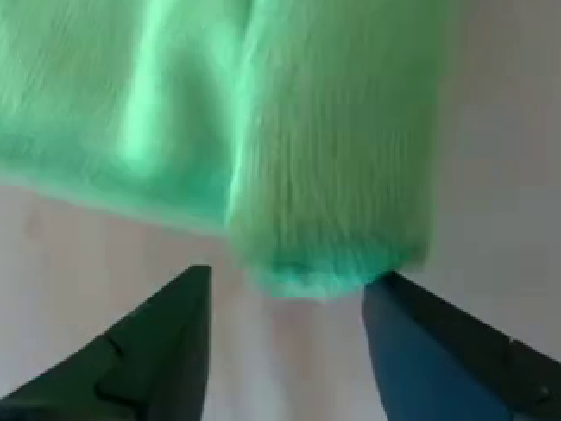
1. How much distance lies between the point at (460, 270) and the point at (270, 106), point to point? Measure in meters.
Around 0.064 meters.
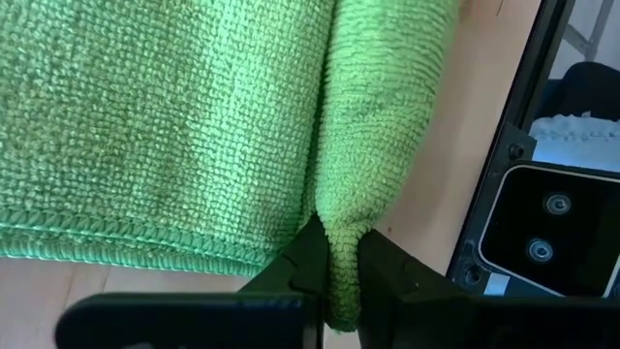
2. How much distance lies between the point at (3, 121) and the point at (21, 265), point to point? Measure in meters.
Around 0.035 meters.
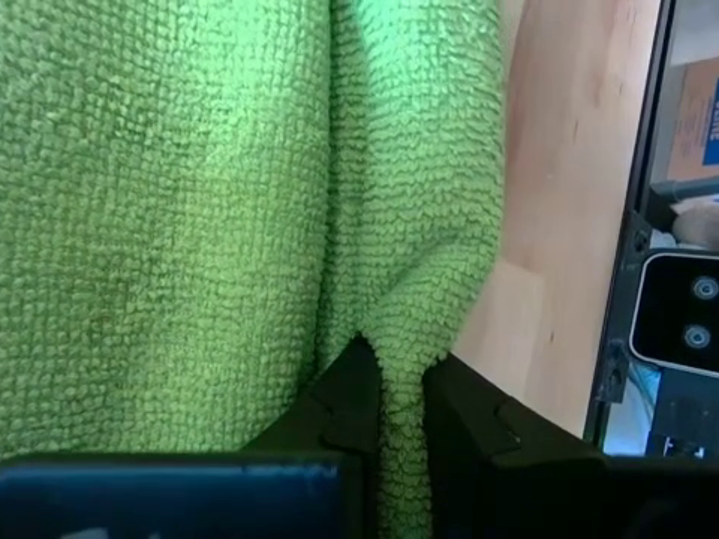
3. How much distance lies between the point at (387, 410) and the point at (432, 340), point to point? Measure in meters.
Around 0.017 meters.
